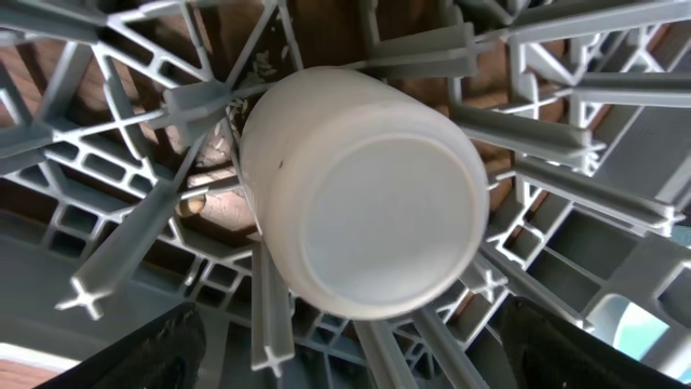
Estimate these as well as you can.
1. For this image, determine the depth of the point at (x=596, y=42).
about 18.5 cm
2. Is the point at (x=565, y=242) nearer the camera than the point at (x=376, y=23), or is it the reverse?
the point at (x=376, y=23)
3. what is the distance from camera to the point at (x=233, y=358) minus the distance to the point at (x=511, y=353)
about 7.3 cm
